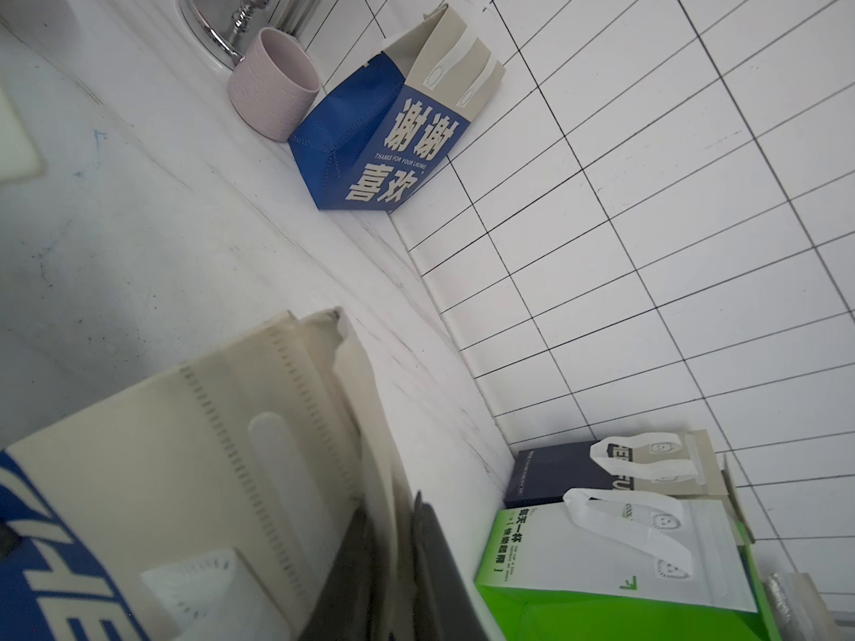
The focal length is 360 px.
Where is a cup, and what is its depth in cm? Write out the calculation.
Pixel: (274, 81)
Edge pixels: (248, 124), (299, 47)
Apparent size = sqrt((299 - 248)^2 + (124 - 47)^2) = 92 px
Physical size ≈ 12.5 cm
Distance from the camera = focal length * physical size / apparent size = 360 * 12.5 / 92 = 48.9 cm
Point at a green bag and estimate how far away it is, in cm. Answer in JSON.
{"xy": [538, 615], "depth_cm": 42.5}
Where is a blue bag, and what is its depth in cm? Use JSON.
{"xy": [381, 130], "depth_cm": 45.4}
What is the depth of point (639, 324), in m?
0.534
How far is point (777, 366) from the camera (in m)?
0.465
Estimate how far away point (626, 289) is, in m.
0.531
